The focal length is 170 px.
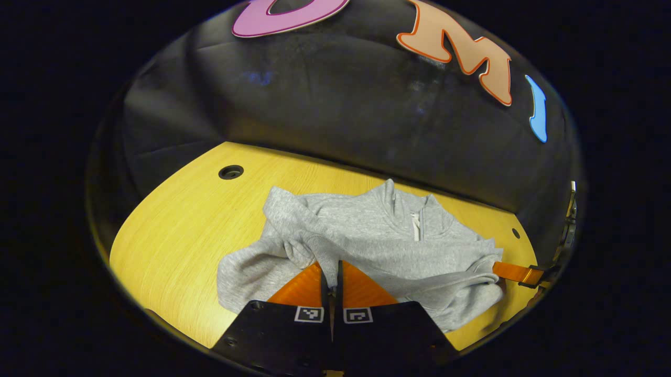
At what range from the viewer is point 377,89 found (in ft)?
0.771

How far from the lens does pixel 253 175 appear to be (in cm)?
28.8

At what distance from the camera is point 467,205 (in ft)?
1.112

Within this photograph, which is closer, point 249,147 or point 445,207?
point 445,207

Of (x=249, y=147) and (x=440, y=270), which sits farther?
(x=249, y=147)

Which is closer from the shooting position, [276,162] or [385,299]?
[385,299]

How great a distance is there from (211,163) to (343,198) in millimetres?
296

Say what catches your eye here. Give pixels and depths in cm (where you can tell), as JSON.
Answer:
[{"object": "yellow wooden table", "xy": [178, 225]}, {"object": "grey zip-neck sweatshirt", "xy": [377, 235], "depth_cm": 21.9}]

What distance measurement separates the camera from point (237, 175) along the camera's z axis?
0.903 feet

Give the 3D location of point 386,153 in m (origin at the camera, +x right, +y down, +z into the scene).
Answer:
(0.101, -0.087, 0.315)

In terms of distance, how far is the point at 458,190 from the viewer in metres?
0.346

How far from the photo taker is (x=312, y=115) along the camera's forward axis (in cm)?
28.5

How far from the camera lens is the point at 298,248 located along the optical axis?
6.31 inches

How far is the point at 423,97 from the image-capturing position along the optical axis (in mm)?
229

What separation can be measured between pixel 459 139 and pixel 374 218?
26.4cm

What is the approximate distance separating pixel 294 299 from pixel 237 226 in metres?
0.152

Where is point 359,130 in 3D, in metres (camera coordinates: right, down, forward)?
(0.046, -0.130, 0.293)

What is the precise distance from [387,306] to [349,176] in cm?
29.2
